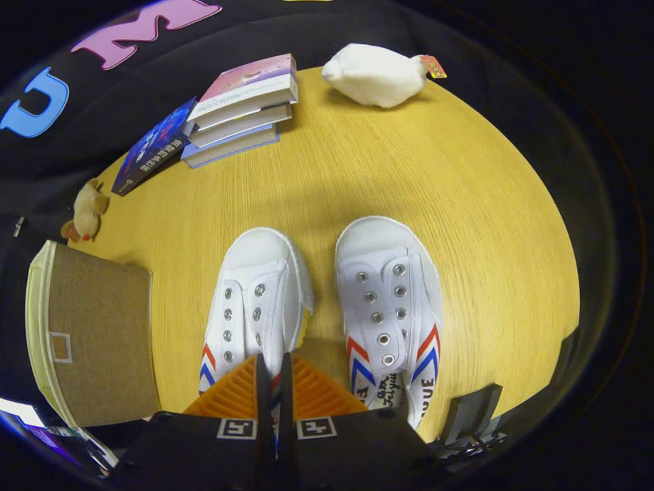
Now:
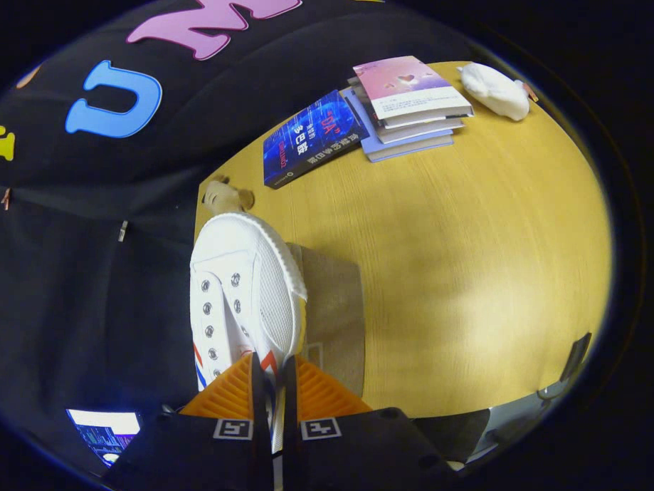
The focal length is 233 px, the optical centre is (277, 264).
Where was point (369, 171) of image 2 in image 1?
[187, 178]
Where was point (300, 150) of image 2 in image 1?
[138, 157]
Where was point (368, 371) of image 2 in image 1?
[157, 386]
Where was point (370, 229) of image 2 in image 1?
[165, 237]
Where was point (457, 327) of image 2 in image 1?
hidden
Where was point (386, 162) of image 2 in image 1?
[204, 167]
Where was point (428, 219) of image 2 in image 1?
[214, 225]
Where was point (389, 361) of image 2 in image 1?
[171, 379]
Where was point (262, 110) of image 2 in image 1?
[141, 117]
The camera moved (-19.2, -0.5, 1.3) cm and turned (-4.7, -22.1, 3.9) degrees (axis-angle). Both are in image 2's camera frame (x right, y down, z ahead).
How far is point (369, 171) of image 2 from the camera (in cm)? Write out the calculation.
In image 1: (187, 178)
Lens distortion: too large to triangulate
Estimated depth ≈ 36.4 cm
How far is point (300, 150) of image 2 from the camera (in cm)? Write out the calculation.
In image 1: (138, 157)
Lens distortion: too large to triangulate
Estimated depth ≈ 41.5 cm
